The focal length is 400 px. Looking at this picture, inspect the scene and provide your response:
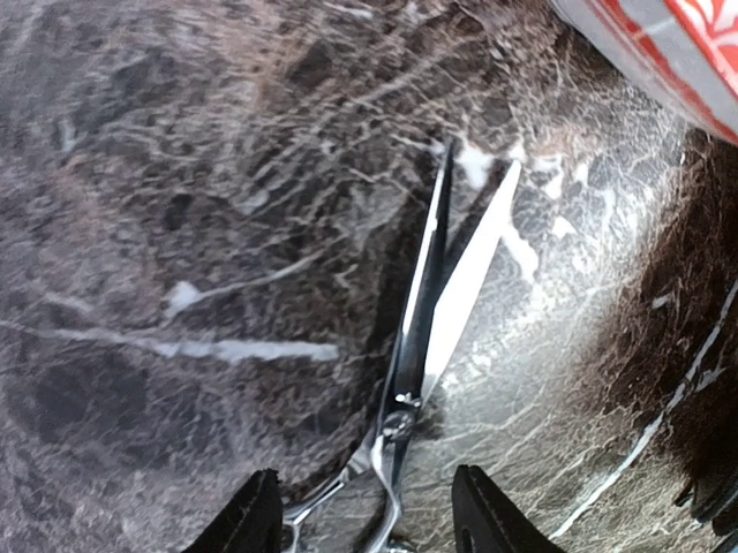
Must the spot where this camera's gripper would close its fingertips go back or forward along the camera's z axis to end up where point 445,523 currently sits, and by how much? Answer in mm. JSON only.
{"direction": "forward", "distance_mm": 25}

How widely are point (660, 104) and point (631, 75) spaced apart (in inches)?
0.58

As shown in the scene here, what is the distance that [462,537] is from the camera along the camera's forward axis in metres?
0.078

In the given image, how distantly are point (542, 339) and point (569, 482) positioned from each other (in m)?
0.065

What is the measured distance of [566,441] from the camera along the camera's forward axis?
11.2 cm

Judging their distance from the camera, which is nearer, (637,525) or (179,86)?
(179,86)

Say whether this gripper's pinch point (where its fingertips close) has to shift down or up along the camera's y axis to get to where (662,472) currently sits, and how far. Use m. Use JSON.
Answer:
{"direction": "down", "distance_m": 0.031}

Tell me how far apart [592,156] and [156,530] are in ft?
0.623

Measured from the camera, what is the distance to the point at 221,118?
8.4 cm

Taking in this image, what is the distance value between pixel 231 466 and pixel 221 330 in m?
0.045

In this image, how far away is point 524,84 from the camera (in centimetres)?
8.5

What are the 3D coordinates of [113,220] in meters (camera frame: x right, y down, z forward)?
(-0.063, -0.015, 0.088)

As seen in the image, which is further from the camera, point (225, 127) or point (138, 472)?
point (138, 472)

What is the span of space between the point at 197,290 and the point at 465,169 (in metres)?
0.072

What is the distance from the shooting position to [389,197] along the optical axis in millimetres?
90

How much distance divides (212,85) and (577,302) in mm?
110

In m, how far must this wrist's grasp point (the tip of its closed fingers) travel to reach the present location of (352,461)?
0.016

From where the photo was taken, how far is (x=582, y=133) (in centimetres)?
8.8

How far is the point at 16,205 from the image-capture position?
0.084 metres

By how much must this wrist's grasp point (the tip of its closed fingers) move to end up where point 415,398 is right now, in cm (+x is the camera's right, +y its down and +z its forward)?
(1.3, -2.1, 1.1)

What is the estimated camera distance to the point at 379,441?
0.107 m

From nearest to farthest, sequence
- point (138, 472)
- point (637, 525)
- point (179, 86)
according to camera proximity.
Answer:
1. point (179, 86)
2. point (138, 472)
3. point (637, 525)

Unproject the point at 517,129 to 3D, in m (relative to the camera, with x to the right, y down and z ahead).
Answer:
(0.039, -0.037, 0.088)

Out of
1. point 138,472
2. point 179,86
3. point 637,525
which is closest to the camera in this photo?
point 179,86

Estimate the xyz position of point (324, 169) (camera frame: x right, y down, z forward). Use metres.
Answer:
(-0.008, -0.025, 0.088)

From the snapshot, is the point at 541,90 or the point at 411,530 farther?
the point at 411,530

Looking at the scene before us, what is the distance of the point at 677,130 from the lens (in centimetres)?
8.8
